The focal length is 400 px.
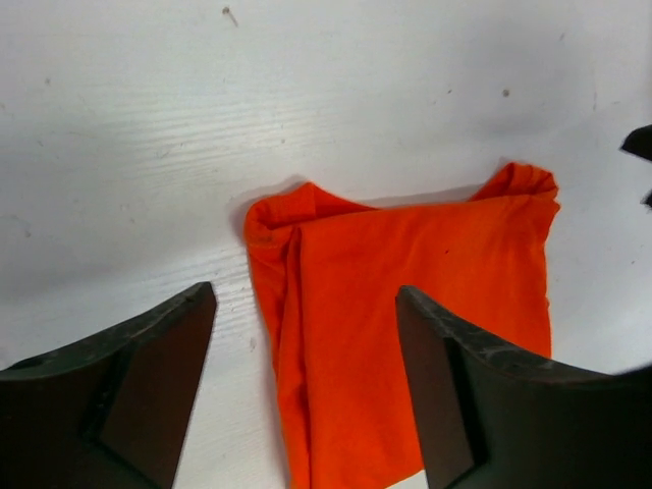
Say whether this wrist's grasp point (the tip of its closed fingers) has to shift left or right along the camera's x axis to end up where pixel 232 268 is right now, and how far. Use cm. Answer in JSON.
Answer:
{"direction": "left", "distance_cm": 4.2}

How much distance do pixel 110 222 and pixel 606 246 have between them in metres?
0.435

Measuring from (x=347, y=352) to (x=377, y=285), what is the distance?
1.74 inches

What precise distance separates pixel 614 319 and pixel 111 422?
19.80 inches

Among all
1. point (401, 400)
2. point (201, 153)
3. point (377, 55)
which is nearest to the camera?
point (201, 153)

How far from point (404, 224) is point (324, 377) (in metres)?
0.104

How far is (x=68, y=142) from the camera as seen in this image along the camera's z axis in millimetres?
178

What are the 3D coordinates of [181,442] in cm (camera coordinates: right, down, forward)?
(-4.1, 5.8, 11.9)

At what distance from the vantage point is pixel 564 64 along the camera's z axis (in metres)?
0.316

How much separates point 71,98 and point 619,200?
45.8 cm

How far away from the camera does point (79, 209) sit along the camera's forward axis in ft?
0.608

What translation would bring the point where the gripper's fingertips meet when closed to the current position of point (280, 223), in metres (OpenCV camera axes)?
(-0.015, -0.030, 0.071)

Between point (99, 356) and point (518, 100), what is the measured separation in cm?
32.3

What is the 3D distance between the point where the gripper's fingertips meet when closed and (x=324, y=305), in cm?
8.2

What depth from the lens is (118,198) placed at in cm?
19.2

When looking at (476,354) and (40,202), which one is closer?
(476,354)

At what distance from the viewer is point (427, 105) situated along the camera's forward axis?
0.263 m

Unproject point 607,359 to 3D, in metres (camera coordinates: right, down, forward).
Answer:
(0.319, 0.122, 0.436)

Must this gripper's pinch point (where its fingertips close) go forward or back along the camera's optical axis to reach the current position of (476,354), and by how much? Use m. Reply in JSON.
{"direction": "back", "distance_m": 0.068}

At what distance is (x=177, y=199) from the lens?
204 mm

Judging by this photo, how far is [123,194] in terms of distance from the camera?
0.192 m

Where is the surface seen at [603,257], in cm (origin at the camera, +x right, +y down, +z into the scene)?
(28.4, 0.9, 39.3)

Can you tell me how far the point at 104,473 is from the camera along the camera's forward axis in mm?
79

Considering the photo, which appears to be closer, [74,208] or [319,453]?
[74,208]

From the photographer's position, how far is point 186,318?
12.3cm

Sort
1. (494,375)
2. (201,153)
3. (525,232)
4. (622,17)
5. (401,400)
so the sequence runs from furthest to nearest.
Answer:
(622,17) > (525,232) > (401,400) > (201,153) > (494,375)
